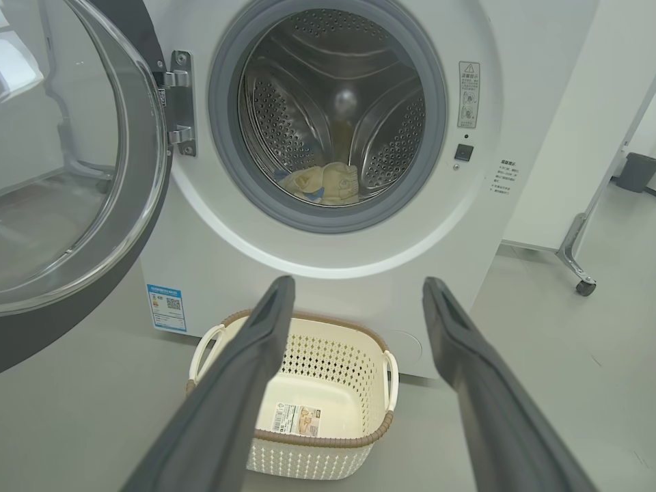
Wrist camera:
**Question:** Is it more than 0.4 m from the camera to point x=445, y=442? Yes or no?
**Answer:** Yes

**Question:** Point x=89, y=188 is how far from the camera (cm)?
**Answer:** That's 35.8 cm.

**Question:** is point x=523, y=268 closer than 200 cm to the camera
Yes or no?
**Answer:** Yes

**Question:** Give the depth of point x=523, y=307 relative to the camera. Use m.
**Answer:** 0.955 m, roughly.

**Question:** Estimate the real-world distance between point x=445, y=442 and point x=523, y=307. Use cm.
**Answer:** I get 56.6 cm.

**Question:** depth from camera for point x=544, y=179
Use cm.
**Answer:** 107.2 cm from the camera.

